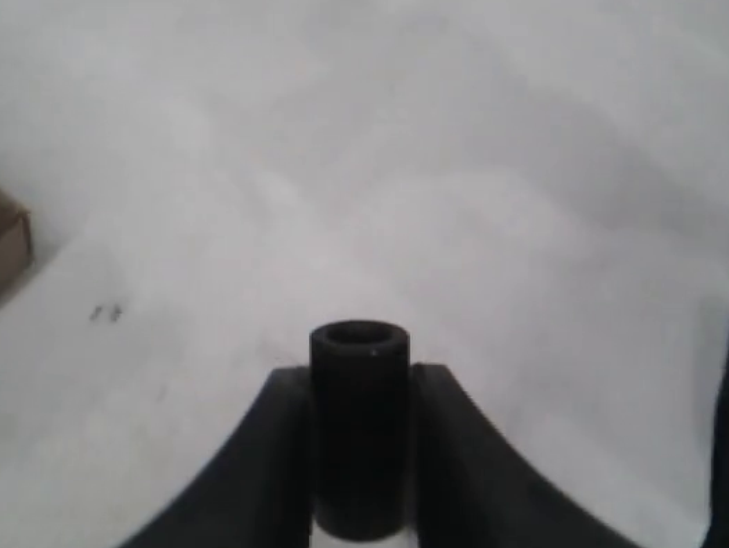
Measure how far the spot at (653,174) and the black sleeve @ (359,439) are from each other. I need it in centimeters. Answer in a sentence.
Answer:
The straight-line distance between the spot at (653,174) and the black sleeve @ (359,439) is 50.5cm.
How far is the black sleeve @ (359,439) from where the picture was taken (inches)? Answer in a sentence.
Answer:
From the viewpoint of this photo, the black sleeve @ (359,439) is 4.3in away.
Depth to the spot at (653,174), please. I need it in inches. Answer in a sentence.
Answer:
In this image, the depth of the spot at (653,174) is roughly 21.5in.
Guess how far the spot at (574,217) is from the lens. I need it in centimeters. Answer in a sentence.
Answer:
From where the picture was taken, the spot at (574,217) is about 49.9cm away.
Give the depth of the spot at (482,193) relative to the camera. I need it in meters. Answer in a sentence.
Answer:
The z-distance from the camera to the spot at (482,193) is 0.478m.
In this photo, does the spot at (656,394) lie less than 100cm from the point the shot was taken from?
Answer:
Yes.
